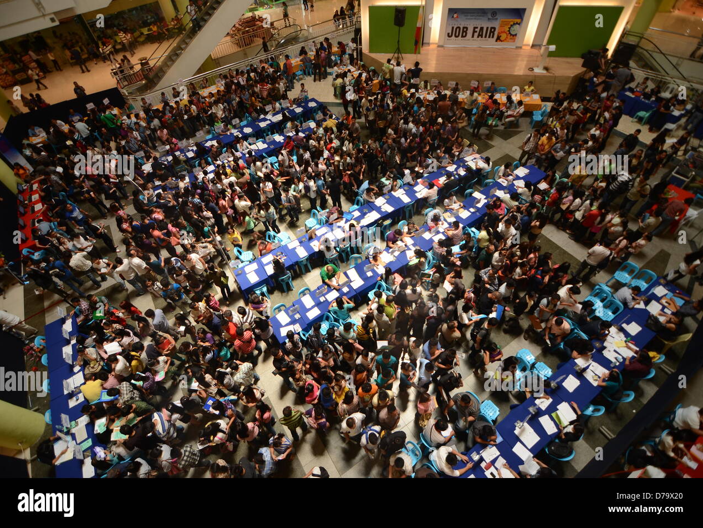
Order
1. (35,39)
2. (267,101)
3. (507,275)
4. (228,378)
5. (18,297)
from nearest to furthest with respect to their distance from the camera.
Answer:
(228,378) < (507,275) < (18,297) < (267,101) < (35,39)

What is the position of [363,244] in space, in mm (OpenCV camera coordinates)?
(387, -645, 10720)

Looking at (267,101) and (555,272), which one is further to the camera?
(267,101)

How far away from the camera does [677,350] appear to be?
26.2 ft

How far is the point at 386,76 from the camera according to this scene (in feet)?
59.4

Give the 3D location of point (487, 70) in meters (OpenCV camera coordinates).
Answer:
(6.97, -9.95, 17.09)

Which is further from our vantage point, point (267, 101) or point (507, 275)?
point (267, 101)

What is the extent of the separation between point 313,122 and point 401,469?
13562mm

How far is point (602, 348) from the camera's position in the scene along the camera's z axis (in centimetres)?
722

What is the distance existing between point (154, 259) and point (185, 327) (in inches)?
173

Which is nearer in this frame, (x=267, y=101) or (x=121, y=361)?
(x=121, y=361)

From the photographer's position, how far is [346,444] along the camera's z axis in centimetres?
719

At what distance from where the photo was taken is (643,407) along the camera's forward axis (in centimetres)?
696

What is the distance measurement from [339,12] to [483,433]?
3028 cm

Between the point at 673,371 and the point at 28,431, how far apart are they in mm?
14666

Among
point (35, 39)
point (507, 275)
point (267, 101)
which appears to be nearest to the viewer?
point (507, 275)

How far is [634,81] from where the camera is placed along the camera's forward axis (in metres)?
15.1

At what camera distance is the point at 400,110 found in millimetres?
14429

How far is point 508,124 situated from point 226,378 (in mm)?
15464

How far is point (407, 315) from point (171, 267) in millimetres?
6777

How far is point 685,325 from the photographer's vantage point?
8081 millimetres

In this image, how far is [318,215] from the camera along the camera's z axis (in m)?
11.1

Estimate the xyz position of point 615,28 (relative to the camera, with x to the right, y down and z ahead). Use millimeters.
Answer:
(12619, -11253, 15884)
